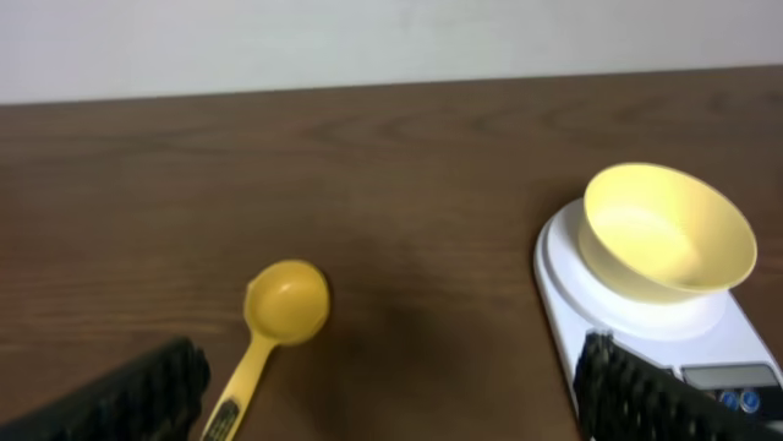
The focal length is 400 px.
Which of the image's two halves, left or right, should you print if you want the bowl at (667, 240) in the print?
right
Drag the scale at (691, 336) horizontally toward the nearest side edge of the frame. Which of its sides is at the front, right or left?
right
